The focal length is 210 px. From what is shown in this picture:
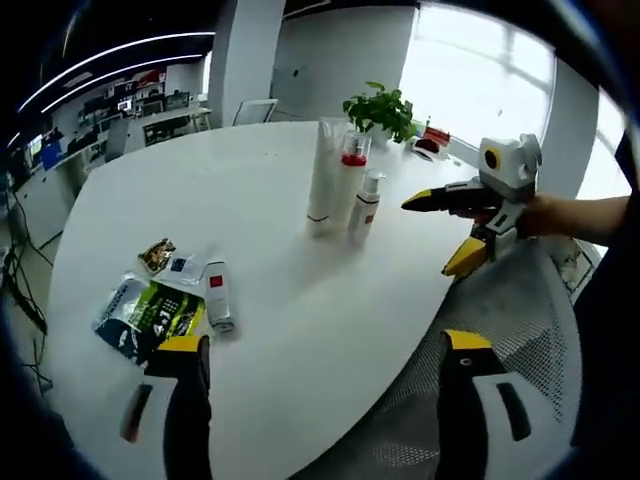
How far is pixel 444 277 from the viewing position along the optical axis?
32.1cm

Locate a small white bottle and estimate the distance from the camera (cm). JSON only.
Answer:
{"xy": [217, 295], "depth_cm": 20.2}

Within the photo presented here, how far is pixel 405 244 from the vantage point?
0.374m

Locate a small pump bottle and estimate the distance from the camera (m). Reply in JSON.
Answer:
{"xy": [365, 205], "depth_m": 0.299}

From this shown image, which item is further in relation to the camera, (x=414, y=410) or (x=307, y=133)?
(x=307, y=133)

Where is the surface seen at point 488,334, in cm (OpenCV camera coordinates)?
(21.0, 12.3, 19.0)

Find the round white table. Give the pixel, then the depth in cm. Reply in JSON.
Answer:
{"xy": [250, 200], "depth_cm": 40.5}

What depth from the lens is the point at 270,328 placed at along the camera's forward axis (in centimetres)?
21.4

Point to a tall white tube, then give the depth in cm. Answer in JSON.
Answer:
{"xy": [322, 180], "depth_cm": 28.5}

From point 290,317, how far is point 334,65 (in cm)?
324.1

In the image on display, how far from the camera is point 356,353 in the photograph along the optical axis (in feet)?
0.679

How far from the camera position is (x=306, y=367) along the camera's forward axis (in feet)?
0.613

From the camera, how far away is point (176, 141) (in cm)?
72.2

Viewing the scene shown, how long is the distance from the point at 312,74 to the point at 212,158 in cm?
296.6

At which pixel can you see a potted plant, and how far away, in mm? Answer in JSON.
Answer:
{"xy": [383, 108], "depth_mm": 843}

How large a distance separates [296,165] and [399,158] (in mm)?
548

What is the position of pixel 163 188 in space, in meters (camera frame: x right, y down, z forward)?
(-0.398, -0.125, 0.398)

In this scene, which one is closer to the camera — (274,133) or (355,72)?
(274,133)

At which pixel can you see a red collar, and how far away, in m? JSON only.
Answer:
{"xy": [354, 159], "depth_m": 0.300}

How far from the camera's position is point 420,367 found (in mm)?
200

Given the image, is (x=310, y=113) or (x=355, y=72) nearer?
(x=355, y=72)

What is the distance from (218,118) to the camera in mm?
2248

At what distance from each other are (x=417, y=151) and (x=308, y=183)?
986 mm
